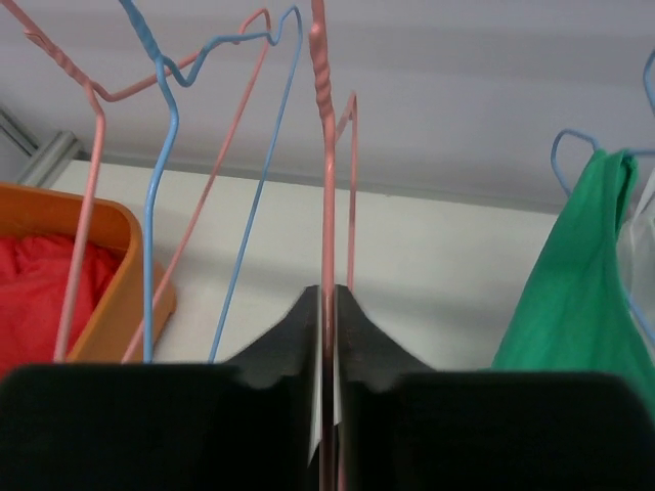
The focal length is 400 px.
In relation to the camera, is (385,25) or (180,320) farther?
(180,320)

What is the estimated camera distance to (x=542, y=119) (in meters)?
0.521

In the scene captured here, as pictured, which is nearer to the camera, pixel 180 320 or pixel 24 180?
pixel 180 320

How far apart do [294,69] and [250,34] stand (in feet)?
0.222

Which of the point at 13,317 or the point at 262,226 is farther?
the point at 262,226

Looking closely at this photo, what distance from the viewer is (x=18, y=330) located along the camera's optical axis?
1.545 feet

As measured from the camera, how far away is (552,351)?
30.3 centimetres

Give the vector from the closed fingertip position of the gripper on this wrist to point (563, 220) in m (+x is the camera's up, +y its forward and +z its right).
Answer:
(0.039, 0.126, 0.165)

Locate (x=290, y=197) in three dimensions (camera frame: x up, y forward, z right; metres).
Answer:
(0.091, 0.687, -0.066)

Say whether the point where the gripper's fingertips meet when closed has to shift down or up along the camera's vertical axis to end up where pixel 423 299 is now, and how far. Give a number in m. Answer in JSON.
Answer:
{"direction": "down", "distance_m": 0.051}

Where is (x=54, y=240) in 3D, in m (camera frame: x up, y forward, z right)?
(0.014, 0.569, -0.394)

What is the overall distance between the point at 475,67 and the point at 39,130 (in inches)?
32.29

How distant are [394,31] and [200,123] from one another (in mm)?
358

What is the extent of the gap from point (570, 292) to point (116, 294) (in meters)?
0.430

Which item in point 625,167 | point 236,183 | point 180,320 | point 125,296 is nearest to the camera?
point 625,167

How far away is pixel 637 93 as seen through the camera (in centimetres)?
46.8

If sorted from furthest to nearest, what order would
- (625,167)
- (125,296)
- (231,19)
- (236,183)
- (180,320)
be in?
(236,183) > (180,320) > (231,19) > (125,296) > (625,167)

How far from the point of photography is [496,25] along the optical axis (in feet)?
1.435

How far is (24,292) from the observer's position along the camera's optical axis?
1.616 ft

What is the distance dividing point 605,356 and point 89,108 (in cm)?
82.2

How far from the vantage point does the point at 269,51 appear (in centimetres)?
52.7

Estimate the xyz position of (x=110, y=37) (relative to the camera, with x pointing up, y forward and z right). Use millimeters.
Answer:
(305, 565, -312)

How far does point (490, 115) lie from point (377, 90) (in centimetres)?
15.6

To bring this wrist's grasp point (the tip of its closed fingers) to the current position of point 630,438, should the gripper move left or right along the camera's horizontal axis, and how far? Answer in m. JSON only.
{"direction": "right", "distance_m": 0.025}

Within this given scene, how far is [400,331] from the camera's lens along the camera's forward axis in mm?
110

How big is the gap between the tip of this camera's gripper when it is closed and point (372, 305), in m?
0.430

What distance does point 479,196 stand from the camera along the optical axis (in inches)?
25.94
